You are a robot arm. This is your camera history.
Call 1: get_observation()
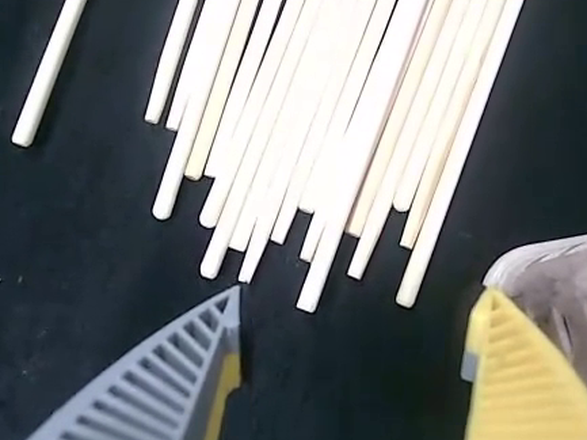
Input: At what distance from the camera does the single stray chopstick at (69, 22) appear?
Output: around 19.8 centimeters
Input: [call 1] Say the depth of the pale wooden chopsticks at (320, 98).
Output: around 19.7 centimeters
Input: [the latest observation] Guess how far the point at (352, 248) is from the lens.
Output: around 19.1 centimeters
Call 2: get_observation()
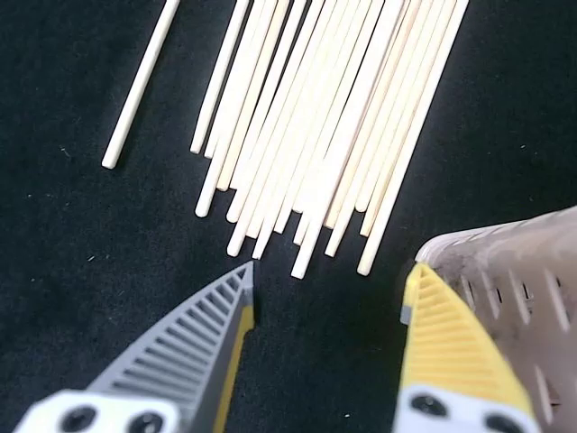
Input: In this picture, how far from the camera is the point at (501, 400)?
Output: around 8.0 centimeters
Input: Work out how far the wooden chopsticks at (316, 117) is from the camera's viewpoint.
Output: around 19.8 centimeters
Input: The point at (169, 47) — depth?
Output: around 20.5 centimeters
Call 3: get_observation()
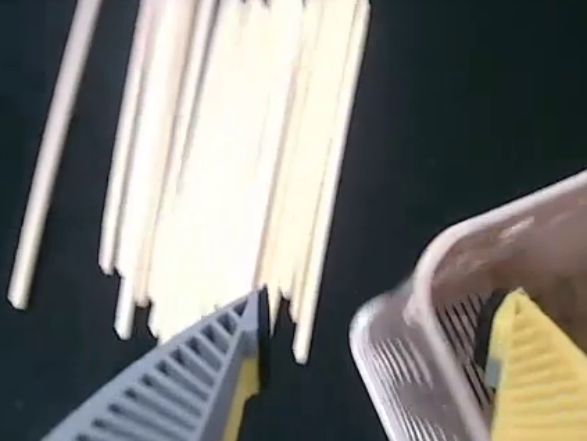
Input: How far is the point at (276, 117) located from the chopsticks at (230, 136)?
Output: around 2.5 centimeters
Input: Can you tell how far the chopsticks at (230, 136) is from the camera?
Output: around 30.7 centimeters
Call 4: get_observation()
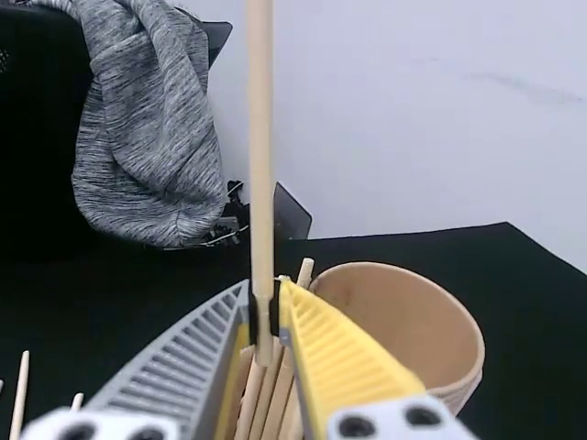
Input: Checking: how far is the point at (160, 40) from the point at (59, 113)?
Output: around 13.5 centimeters
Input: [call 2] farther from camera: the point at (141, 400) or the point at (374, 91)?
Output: the point at (374, 91)
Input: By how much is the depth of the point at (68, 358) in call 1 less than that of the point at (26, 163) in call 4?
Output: 27.1 centimeters
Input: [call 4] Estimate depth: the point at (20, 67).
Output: around 40.8 centimeters
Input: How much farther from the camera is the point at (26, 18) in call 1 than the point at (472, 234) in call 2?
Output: 2.8 centimeters
